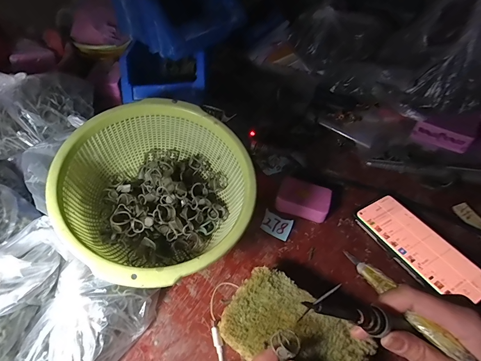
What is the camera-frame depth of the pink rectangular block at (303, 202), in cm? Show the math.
Edges: (277, 191), (330, 207)
Actual size across the line of sight ≈ 7.8 cm
Apparent size = √((330 − 277)² + (207 − 191)²) = 55 px
Focal length ≈ 290 px
Depth = focal length × actual size ÷ apparent size = 290 × 7.8 ÷ 55 = 41.1 cm
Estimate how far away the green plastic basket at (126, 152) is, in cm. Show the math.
Edges: (45, 192), (257, 192)
Actual size across the line of sight ≈ 22.4 cm
Apparent size = 257 − 45 = 212 px
Depth = focal length × actual size ÷ apparent size = 290 × 22.4 ÷ 212 = 30.6 cm
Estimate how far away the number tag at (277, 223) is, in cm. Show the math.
Edges: (262, 219), (290, 231)
Actual size across the line of sight ≈ 4.3 cm
Apparent size = √((290 − 262)² + (231 − 219)²) = 30 px
Depth = focal length × actual size ÷ apparent size = 290 × 4.3 ÷ 30 = 41.6 cm
